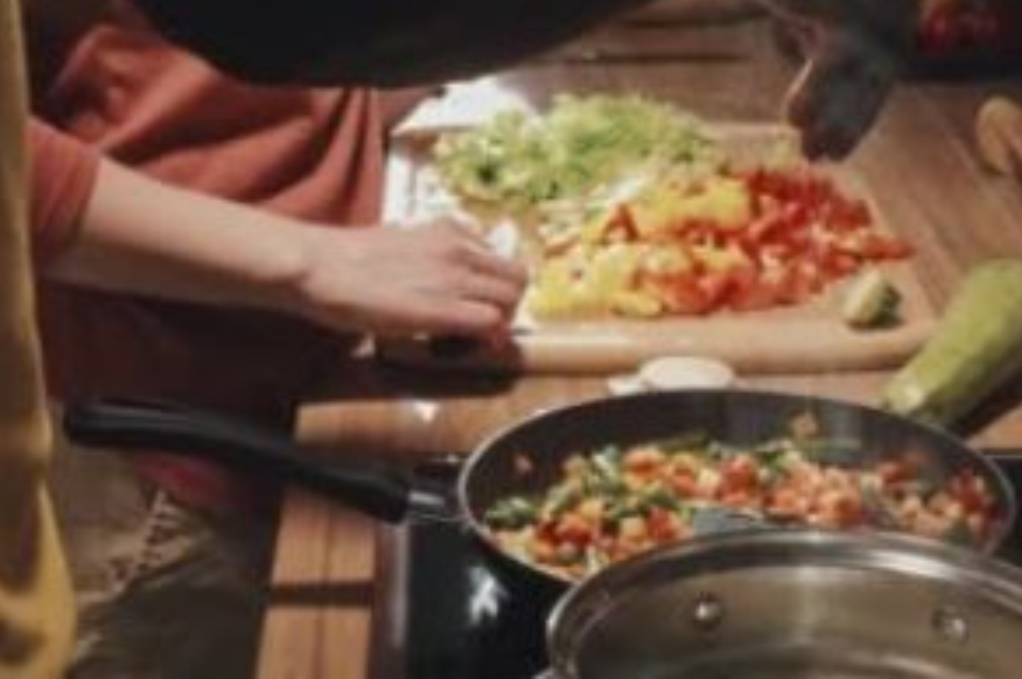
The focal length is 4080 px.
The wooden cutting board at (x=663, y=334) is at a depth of 2.28 meters.
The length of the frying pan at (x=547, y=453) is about 0.46 meters.
